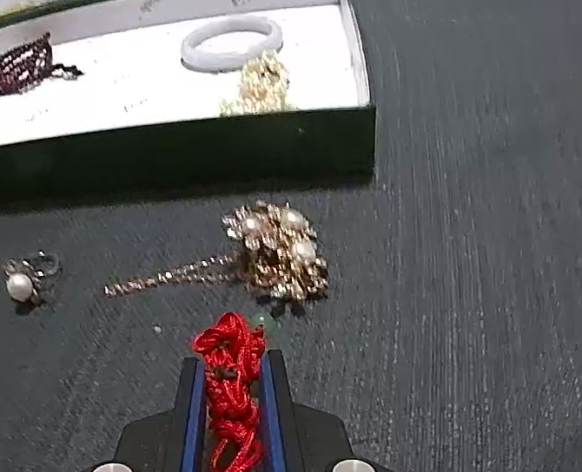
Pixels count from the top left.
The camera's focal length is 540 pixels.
Operator: Determine whether the point at [153, 29] or the point at [135, 304] is closer to the camera. Reply in plain English.
Robot: Should be the point at [135, 304].
Operator: The point at [22, 4] or the point at [194, 190], farther from camera? Reply in plain English.
Robot: The point at [22, 4] is further away.
Operator: How far does the point at [579, 55] sit from the point at [194, 190]? Reply in plain English.
Robot: I get 27.2 centimeters.
Operator: Depth reading at the point at [46, 393]? Reply in plain English.
Robot: Close to 16.9 centimeters.
Operator: the point at [333, 457] or the point at [579, 55] nearer to camera
Reply in plain English.
Robot: The point at [333, 457] is the nearer one.
